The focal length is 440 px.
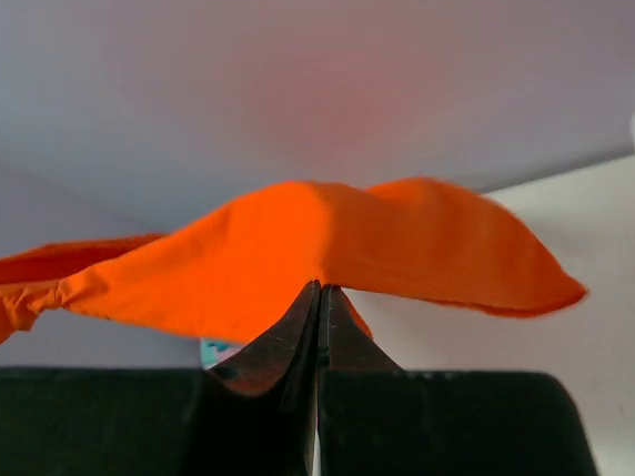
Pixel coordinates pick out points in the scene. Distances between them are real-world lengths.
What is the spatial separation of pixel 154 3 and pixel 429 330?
56.4 cm

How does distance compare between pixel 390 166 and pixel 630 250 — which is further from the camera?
pixel 390 166

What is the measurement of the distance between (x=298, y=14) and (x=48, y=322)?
2.356ft

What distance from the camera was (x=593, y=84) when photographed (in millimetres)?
492

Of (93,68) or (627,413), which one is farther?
(93,68)

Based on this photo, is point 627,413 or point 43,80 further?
point 43,80

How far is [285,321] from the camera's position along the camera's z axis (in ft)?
0.347

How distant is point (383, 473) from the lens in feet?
0.096

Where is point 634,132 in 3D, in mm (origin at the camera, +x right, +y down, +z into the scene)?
(363, -121, 478)

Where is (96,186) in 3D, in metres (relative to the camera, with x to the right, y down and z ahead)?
(-0.434, -0.100, 0.873)

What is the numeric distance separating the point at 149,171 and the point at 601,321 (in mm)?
742

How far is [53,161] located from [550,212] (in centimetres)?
83.7

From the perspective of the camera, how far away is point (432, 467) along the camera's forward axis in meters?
0.029

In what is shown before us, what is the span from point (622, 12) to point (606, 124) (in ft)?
0.578

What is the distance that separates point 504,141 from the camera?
1.973 ft

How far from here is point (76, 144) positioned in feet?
2.422

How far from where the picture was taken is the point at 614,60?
45.8 cm

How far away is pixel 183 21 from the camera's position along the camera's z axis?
48.9 centimetres

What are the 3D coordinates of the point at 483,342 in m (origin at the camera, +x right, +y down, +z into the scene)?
(0.235, 0.148, 0.606)

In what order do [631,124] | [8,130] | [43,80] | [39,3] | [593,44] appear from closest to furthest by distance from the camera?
1. [593,44]
2. [39,3]
3. [631,124]
4. [43,80]
5. [8,130]

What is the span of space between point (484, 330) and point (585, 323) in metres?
0.131

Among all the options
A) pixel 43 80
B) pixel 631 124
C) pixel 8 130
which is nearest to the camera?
pixel 631 124

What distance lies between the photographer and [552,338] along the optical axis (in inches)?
21.56
